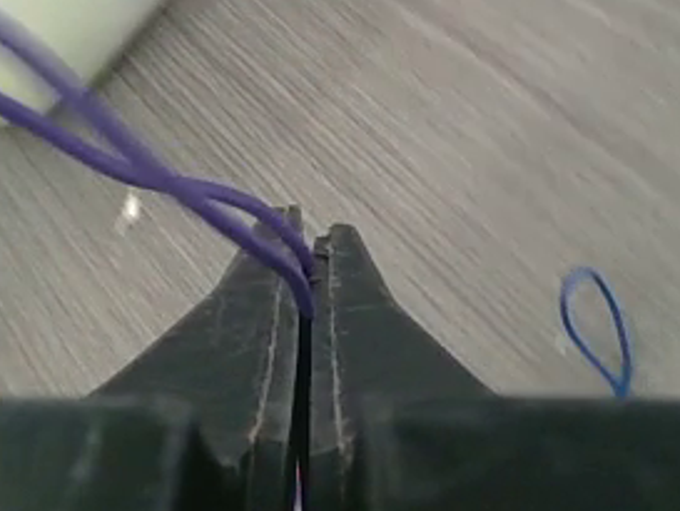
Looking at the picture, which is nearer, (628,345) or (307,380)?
(307,380)

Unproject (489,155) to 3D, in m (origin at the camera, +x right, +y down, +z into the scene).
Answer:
(0.048, -0.032, 0.313)

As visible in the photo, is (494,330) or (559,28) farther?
(559,28)

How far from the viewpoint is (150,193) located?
362 mm

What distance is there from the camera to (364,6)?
13.83 inches

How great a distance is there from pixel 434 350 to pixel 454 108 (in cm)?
23.6

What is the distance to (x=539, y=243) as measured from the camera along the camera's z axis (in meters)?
0.297

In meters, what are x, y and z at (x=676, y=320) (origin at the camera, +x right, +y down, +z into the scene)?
(0.093, 0.017, 0.275)

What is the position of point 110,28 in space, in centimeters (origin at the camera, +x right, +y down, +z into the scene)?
(-8.9, -8.7, 36.8)

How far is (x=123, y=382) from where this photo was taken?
0.286ft

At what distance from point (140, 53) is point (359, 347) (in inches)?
12.48

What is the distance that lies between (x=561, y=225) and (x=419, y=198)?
4.7cm

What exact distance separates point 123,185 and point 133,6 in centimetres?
7.0

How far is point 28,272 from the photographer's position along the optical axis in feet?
1.226

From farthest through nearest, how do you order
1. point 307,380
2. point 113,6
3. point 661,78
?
1. point 113,6
2. point 661,78
3. point 307,380

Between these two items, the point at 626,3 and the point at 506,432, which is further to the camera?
the point at 626,3

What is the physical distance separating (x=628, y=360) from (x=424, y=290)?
0.065 m

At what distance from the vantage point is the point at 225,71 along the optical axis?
368mm

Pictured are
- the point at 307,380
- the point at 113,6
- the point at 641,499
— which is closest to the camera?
the point at 641,499

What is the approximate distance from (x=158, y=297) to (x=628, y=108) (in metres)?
0.171

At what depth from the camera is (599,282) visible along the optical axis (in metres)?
0.287

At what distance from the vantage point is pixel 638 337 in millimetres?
278

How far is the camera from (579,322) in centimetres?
28.5
